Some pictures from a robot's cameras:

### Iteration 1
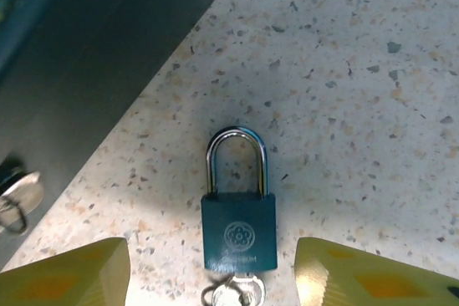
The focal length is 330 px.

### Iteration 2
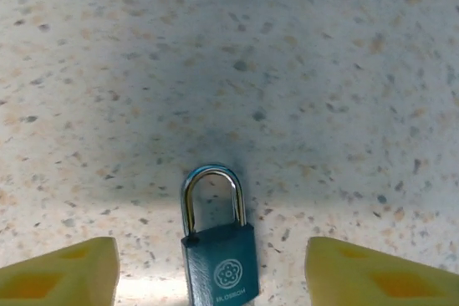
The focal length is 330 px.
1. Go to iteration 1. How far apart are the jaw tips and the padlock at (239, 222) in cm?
1.6 cm
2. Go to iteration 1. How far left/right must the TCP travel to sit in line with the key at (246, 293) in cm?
right by 1.3 cm
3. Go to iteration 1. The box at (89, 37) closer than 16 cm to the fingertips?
yes
